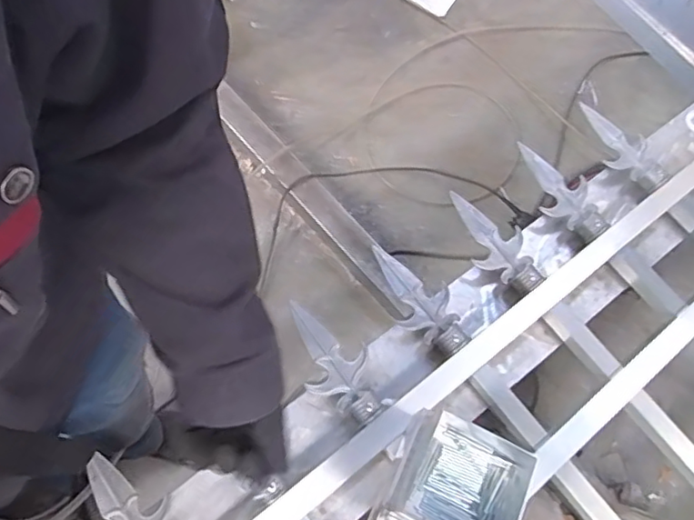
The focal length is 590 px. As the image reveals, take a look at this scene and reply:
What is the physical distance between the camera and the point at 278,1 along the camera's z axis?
1.749 m

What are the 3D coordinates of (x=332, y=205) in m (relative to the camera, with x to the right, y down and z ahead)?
(-0.034, -0.129, 1.408)

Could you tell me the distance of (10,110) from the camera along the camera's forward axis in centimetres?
22.0

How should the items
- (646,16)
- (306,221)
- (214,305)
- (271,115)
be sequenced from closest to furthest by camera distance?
(214,305) → (646,16) → (306,221) → (271,115)

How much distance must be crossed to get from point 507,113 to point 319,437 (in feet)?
3.935

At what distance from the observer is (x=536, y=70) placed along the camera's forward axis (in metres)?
1.603

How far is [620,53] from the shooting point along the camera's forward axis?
5.253 ft

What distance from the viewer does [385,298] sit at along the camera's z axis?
1.369 m

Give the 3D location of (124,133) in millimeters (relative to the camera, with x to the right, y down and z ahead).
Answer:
(-133, -76, 356)

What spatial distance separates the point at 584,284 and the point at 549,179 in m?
0.147

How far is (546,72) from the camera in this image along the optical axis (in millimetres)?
1600

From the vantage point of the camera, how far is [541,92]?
159.2 cm

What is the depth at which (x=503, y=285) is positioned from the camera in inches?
30.37

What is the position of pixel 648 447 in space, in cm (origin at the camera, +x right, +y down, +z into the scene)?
(69.0, 42.9, 133.5)

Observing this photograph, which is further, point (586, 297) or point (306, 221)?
point (306, 221)

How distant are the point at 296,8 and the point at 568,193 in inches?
48.81

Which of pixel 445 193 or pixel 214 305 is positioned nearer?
pixel 214 305

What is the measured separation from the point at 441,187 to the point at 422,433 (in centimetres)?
99.9

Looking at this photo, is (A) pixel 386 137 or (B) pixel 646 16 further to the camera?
(A) pixel 386 137

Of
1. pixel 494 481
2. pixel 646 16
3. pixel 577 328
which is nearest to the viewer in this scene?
pixel 494 481

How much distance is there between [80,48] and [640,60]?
1661 millimetres

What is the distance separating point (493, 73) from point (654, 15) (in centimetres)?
57.8

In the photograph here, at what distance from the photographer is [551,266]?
0.790 m
